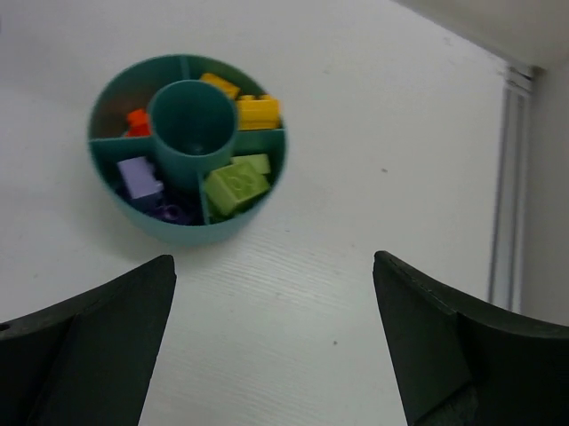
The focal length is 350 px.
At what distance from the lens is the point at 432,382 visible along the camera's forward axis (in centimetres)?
9.0

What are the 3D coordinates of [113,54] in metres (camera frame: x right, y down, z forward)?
(-0.184, -0.171, 0.369)

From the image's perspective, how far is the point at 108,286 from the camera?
105 millimetres

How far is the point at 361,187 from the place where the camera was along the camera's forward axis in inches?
15.86

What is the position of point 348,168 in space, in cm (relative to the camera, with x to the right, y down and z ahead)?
(7.1, -5.5, 40.6)

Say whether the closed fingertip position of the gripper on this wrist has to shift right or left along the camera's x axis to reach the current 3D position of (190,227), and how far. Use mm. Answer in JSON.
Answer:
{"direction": "left", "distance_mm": 60}

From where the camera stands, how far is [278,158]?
0.977 ft

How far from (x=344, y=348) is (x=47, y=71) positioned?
40.3 centimetres

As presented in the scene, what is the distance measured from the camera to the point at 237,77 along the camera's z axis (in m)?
0.298

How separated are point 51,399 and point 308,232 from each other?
30.8 centimetres

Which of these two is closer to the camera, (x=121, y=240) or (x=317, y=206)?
(x=121, y=240)

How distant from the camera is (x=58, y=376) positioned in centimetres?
7.3

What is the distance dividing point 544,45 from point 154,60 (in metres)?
0.599

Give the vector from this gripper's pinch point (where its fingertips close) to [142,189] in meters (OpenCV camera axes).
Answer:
(-0.099, -0.038, 0.106)

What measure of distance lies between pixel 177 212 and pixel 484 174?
393 millimetres

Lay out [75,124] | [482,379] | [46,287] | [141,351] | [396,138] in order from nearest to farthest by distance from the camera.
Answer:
[482,379], [141,351], [46,287], [75,124], [396,138]

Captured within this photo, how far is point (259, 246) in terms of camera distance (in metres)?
0.352

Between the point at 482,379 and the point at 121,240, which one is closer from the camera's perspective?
the point at 482,379

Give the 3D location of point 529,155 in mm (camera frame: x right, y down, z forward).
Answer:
(360, -89, 515)

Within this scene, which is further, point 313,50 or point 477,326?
point 313,50

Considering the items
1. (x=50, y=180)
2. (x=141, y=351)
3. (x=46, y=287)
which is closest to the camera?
(x=141, y=351)

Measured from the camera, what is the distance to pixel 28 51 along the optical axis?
13.65 inches

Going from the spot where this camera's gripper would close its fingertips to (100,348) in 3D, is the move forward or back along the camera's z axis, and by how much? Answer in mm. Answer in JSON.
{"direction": "back", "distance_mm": 60}

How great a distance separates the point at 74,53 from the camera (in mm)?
358

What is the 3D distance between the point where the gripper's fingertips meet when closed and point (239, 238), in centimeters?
20.4

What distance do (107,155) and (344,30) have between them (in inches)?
14.17

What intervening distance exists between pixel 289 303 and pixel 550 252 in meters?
0.352
